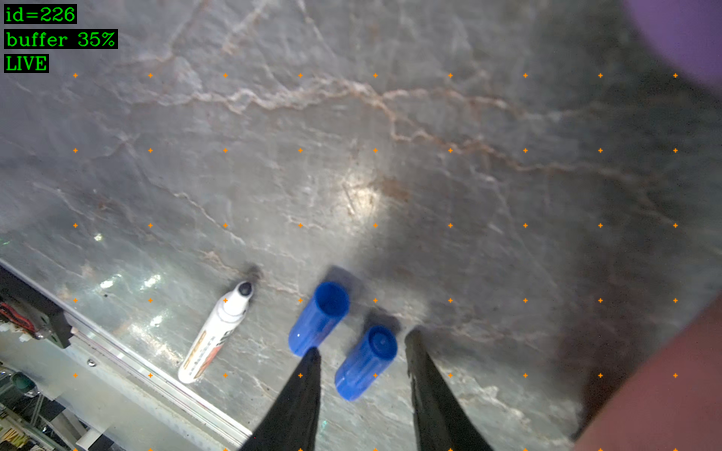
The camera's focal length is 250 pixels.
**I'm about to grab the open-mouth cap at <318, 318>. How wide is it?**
13 mm

